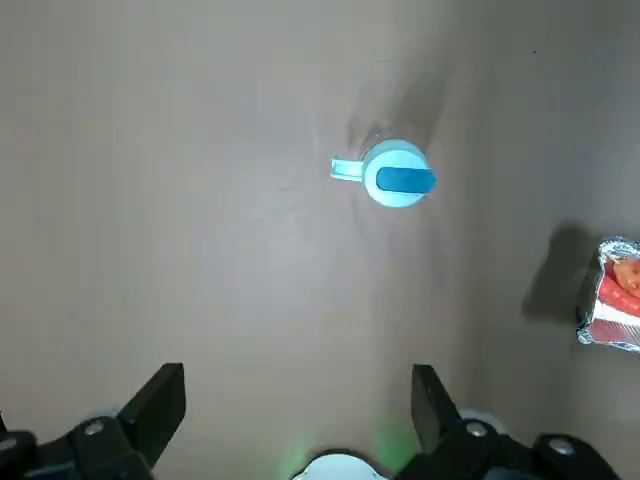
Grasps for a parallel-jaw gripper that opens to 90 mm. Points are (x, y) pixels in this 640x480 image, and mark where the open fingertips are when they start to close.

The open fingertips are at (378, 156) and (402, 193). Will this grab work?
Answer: No

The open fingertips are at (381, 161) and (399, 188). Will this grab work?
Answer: No

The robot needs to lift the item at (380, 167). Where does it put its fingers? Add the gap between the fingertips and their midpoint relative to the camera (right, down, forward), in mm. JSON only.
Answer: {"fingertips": [[358, 193], [431, 147]], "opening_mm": 82, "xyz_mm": [72, -73, 382]}

